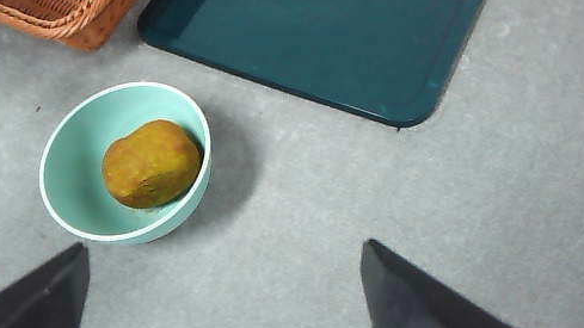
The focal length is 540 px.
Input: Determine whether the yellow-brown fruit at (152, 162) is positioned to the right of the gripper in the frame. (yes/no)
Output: No
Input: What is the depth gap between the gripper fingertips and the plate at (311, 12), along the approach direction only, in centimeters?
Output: 35.6cm
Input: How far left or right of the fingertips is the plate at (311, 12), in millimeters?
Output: Right by 73mm
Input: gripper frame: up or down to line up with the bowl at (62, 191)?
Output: Down
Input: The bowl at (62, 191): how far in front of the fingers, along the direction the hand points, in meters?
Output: 0.230m
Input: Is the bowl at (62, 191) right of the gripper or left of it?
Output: Left
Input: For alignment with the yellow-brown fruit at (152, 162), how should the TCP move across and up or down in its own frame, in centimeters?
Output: Left by 5.0cm; down by 8.1cm
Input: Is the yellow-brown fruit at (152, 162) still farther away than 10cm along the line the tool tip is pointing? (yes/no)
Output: Yes
